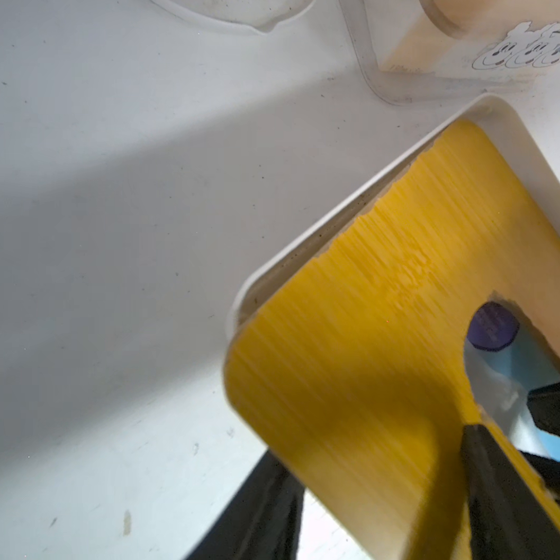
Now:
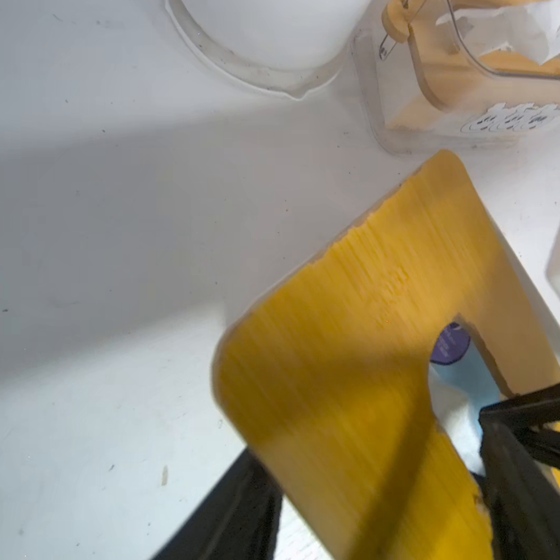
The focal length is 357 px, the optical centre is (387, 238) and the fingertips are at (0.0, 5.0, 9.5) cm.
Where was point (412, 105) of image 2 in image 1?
[412, 36]
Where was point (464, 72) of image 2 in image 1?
out of view
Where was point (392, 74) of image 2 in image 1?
[383, 4]
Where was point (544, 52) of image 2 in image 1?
out of view
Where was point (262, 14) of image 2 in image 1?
out of view
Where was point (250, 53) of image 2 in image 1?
out of view
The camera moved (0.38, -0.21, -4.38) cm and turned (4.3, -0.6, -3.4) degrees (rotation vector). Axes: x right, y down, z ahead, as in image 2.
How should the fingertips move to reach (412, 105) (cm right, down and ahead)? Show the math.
Same point in image 1: (412, 36)
Lens distortion: small
Without the rotation = (412, 36) rotated by (-4.3, 0.6, 3.4) degrees = (425, 72)
Shift in y = 72 - 105 = -33 px
Pixels from centre = 72 - 238 = -166 px
Depth = (focal length · move down - pixels from centre · move ahead) / shift = (357 · (-0.21) - (-166) · (-4.38)) / (-33) = (-74.97 - 727.08) / (-33) = -802.05 / (-33) = 24.3 cm
Right of the camera ≈ 1.7 cm
Down from the camera ≈ -8.4 cm
From the fingertips = (right, down, depth) - fingertips = (1.7, -8.4, 24.3) - (0.0, 5.0, 9.5) = (1.7, -13.4, 14.8) cm
Would the fingertips close on that exact spot? no
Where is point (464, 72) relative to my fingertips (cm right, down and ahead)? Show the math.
Same point in image 1: out of view, so can't triangulate
Depth by eye ≈ 21.6 cm
Right of the camera ≈ 4.7 cm
Down from the camera ≈ -9.4 cm
From the fingertips = (right, down, depth) - fingertips = (4.7, -9.4, 21.6) - (0.0, 5.0, 9.5) = (4.7, -14.4, 12.1) cm
Would the fingertips close on that exact spot? no
